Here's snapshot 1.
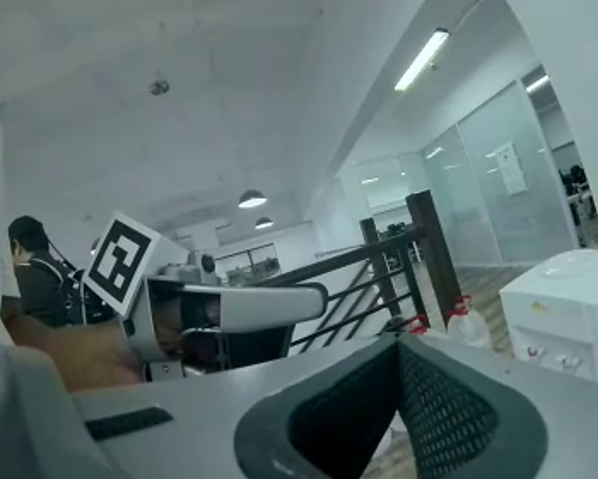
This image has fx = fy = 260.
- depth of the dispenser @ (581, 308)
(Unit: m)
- approx. 0.29 meters
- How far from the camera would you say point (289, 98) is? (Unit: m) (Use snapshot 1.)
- approx. 3.95 meters
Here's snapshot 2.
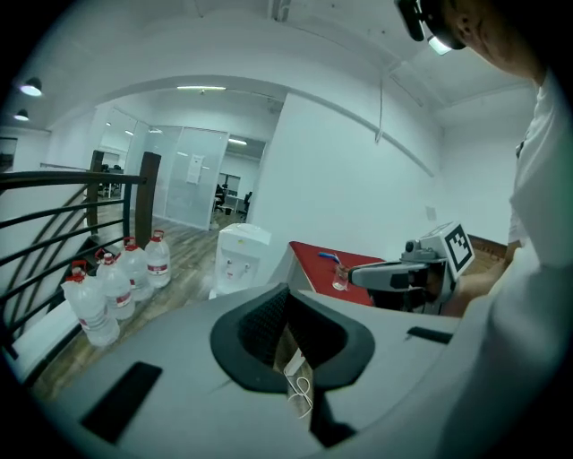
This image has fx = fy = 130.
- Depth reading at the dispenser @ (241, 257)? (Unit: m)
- approx. 0.78 meters
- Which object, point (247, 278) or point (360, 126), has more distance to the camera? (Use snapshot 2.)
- point (360, 126)
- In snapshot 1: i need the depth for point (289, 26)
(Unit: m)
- approx. 2.55 meters
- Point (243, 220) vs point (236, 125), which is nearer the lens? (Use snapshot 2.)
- point (236, 125)
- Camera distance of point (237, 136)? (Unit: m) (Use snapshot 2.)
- approx. 2.84 meters
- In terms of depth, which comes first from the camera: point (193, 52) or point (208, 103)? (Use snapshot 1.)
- point (193, 52)
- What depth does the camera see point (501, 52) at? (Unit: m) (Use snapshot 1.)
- approx. 1.96 meters
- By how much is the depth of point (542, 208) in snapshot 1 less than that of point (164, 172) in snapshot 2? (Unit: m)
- 0.51 meters
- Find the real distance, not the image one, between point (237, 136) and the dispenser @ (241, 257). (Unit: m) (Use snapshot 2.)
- approx. 3.27 meters
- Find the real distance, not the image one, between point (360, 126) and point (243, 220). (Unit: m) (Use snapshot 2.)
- approx. 4.77 meters
